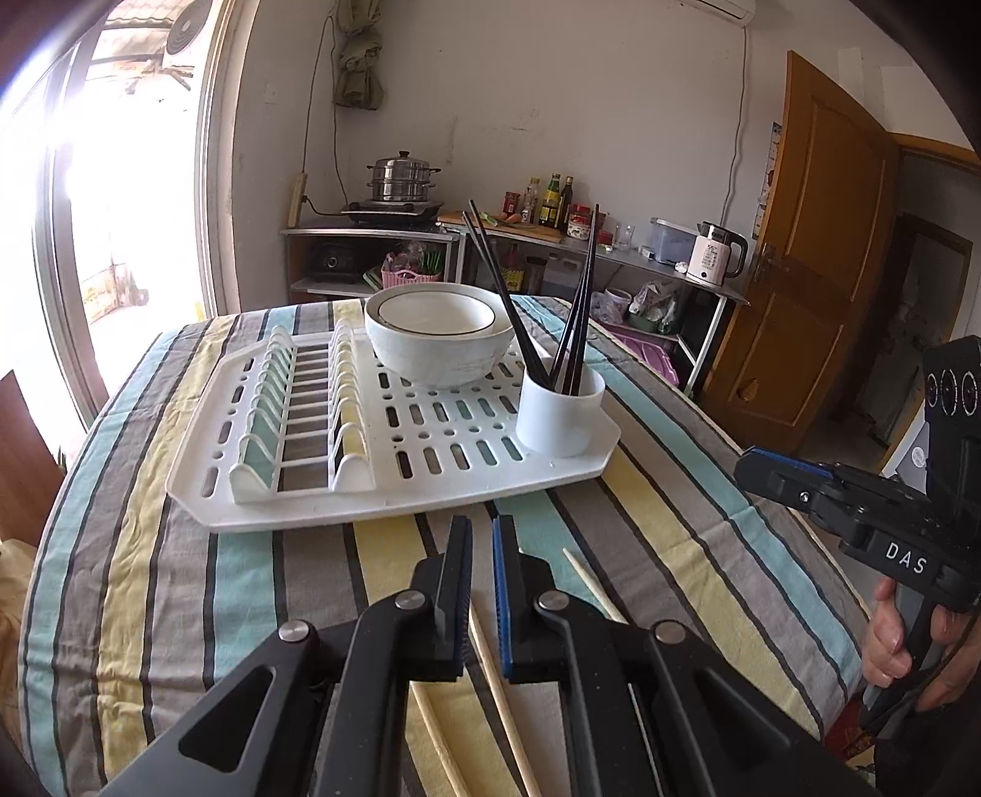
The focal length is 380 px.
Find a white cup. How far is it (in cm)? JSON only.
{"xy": [557, 424], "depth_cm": 29.5}
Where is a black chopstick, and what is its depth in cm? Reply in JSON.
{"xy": [529, 352], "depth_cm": 30.7}
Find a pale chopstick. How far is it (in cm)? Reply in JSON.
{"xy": [478, 637], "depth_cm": 19.3}
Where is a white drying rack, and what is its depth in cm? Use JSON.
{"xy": [301, 433], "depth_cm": 30.2}
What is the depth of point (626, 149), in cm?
123.8
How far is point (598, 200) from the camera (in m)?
1.407
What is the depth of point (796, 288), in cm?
111.0
